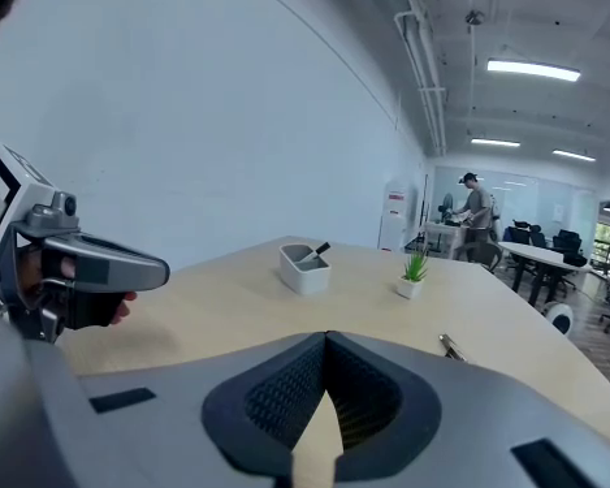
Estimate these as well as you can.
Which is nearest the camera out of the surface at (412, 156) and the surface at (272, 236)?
The surface at (272, 236)
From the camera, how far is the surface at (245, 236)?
Approx. 95.4 cm
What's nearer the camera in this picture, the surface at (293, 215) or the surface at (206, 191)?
The surface at (206, 191)
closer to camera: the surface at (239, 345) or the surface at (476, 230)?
The surface at (239, 345)
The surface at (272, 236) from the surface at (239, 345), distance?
Approx. 84.1 cm
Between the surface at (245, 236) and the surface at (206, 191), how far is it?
Approx. 28.4 cm
